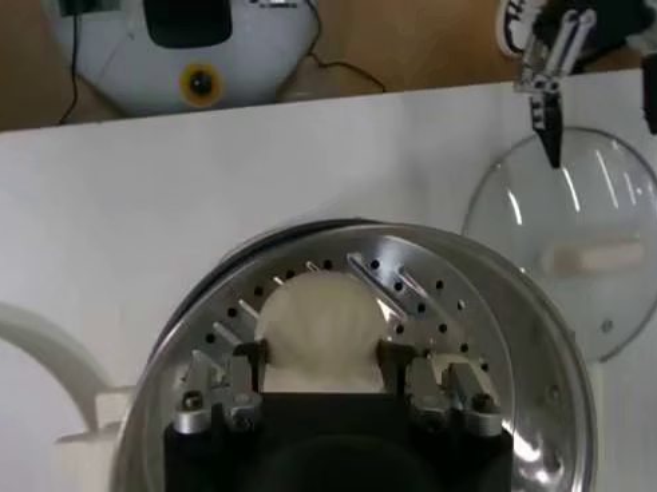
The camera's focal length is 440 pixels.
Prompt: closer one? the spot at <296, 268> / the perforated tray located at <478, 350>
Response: The spot at <296, 268>.

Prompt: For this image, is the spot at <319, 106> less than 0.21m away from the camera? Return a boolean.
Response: False

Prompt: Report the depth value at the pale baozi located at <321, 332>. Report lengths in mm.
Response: About 226mm.

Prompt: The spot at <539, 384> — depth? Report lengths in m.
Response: About 0.322m.

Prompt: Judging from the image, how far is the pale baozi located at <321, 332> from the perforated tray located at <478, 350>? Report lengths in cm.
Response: About 17.5cm.

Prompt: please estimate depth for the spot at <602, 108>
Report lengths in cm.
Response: About 53.6cm.

